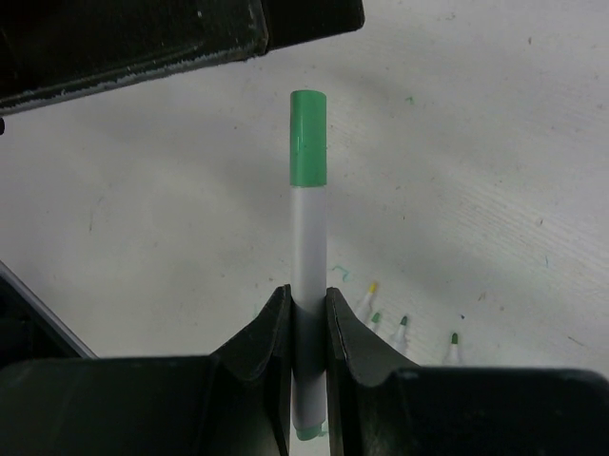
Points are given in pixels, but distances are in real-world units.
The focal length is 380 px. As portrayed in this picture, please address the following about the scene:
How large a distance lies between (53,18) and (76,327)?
1.383 ft

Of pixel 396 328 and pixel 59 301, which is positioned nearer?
pixel 396 328

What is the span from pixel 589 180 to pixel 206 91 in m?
0.327

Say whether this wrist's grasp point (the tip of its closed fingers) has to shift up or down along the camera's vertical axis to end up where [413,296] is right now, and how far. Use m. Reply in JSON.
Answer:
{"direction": "down", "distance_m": 0.030}

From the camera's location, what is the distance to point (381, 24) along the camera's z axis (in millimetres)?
302

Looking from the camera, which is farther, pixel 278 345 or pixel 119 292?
pixel 119 292

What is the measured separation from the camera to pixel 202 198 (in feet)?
1.180

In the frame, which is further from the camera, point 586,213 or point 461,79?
point 461,79

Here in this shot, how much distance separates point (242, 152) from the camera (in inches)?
13.60

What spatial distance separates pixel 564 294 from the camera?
0.250 m

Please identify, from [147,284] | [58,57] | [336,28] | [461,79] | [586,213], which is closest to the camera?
[58,57]

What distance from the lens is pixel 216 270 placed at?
0.351 m

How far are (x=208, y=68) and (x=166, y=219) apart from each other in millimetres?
155

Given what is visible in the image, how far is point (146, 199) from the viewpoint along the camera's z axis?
385 millimetres

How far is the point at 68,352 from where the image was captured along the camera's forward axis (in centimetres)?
40.9

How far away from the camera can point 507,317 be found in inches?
10.33

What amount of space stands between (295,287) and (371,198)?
0.622ft

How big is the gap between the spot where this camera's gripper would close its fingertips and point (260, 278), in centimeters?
19.1

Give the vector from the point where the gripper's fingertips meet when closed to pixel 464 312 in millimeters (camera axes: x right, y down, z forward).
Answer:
(113, 39, 123)

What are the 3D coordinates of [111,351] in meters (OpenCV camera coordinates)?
(-0.214, 0.125, 0.396)

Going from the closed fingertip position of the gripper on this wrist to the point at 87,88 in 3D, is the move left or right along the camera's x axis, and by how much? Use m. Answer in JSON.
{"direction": "left", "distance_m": 0.051}

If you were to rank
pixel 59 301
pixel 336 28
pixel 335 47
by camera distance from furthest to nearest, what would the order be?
pixel 59 301 → pixel 335 47 → pixel 336 28

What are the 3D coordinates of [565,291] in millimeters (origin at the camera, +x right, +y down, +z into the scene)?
(171, 39, 250)

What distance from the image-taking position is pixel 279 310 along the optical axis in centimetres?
11.3

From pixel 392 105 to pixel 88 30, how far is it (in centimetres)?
25.0

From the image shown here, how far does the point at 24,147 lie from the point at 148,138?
7.98 inches

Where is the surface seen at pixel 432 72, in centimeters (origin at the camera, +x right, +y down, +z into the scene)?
(9.3, -12.4, 28.6)
